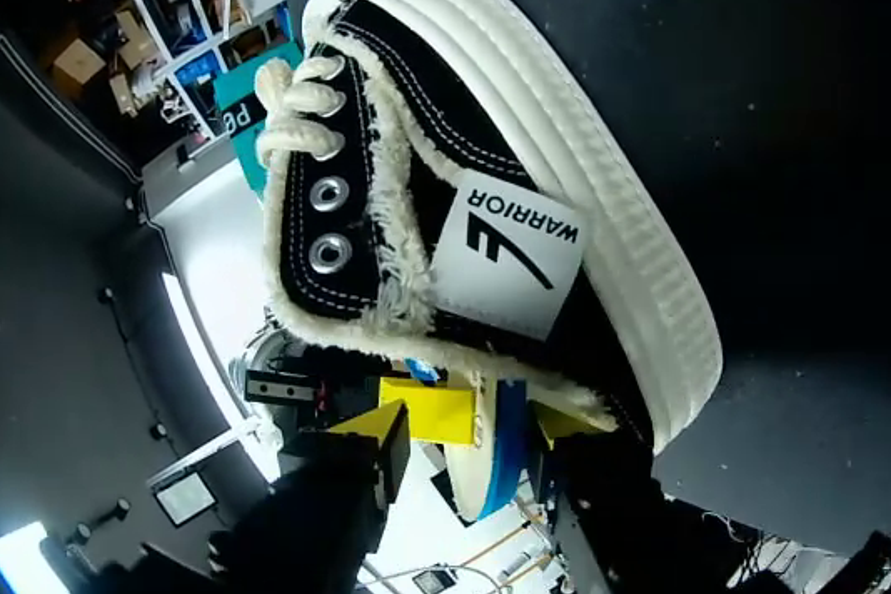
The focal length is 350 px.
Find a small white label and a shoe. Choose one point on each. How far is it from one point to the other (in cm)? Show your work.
Small white label: pixel (509, 247), depth ≈ 8.3 cm
Shoe: pixel (431, 147), depth ≈ 9.4 cm
Offset in the image plane ≈ 3.5 cm
Depth offset = 9.4 - 8.3 = 1.1 cm
Straight-line distance = sqrt(offset in the image plane^2 + depth offset^2) = sqrt(3.5^2 + 1.1^2) = 3.7 cm
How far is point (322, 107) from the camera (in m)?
0.098
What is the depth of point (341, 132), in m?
0.097
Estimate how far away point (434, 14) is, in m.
0.087
